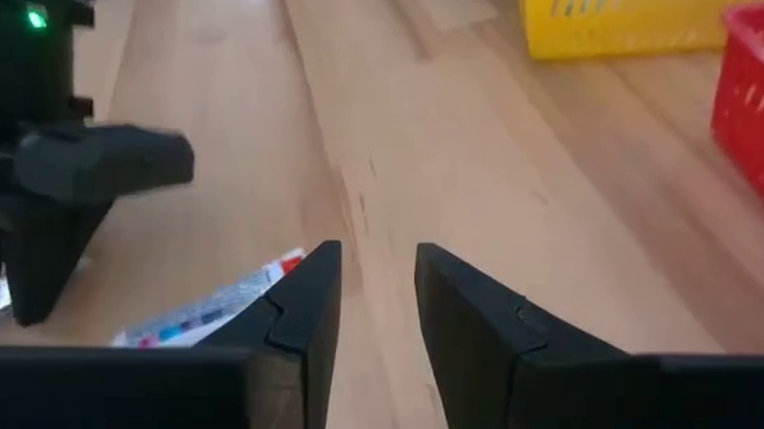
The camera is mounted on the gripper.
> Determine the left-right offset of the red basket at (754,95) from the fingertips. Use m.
0.143 metres right
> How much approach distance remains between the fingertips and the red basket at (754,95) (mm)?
roughly 73 millimetres
